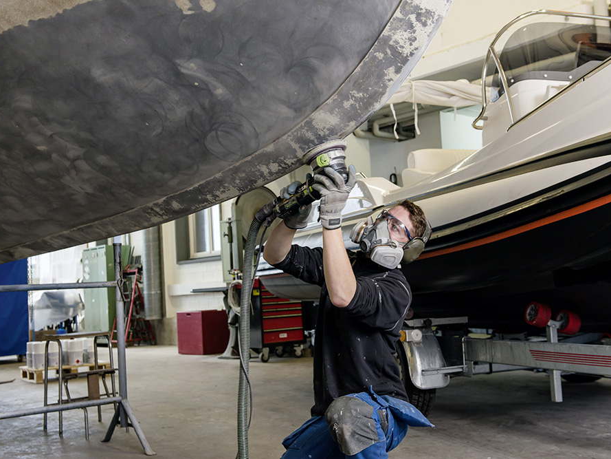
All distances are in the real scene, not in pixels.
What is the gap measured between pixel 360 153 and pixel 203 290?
10.9 ft

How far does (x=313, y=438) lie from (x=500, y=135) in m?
2.35

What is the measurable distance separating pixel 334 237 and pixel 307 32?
609 mm

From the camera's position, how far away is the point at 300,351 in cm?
744

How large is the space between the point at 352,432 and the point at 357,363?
225mm

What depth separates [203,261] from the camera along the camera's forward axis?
10565 mm

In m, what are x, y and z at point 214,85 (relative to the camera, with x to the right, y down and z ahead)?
(-0.18, -0.28, 1.06)

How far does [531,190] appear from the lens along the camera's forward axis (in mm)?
2753

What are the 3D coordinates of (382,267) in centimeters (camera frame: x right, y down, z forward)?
(24, 12, 174)

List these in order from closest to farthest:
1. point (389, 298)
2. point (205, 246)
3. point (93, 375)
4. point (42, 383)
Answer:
point (389, 298) < point (93, 375) < point (42, 383) < point (205, 246)

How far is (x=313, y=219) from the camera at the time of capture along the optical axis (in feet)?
15.7

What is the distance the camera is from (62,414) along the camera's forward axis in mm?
4283

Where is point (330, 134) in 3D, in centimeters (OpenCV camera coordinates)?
(5, -20, 119)

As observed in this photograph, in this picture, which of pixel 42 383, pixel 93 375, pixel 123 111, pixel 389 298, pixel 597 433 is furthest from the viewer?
pixel 42 383

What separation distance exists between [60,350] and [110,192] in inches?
117

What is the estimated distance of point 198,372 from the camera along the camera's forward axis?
625 centimetres

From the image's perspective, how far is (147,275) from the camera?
10.9 meters

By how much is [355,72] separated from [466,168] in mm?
2348

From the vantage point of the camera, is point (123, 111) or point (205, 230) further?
point (205, 230)

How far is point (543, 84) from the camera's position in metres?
3.33

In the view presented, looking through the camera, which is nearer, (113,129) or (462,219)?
(113,129)

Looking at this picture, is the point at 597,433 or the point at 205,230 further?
the point at 205,230

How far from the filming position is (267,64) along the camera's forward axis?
3.40 feet
